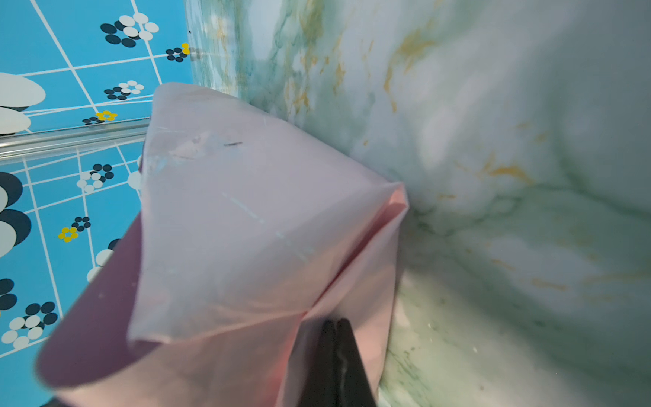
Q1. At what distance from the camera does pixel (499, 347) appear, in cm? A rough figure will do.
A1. 8 cm

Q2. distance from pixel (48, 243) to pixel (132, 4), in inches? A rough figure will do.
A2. 20 in

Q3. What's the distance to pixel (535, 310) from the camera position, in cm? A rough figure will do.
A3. 6 cm

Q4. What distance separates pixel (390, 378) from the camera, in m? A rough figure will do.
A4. 0.14 m

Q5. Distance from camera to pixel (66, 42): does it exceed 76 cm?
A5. No

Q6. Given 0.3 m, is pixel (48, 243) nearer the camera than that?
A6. No

